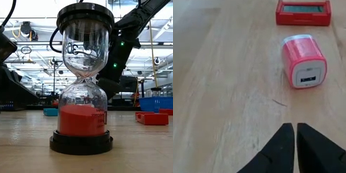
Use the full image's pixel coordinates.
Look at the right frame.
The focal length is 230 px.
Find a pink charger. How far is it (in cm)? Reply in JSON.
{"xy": [303, 61], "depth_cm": 16.7}
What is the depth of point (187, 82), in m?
0.197
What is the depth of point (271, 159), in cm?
6.9
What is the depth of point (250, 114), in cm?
16.8
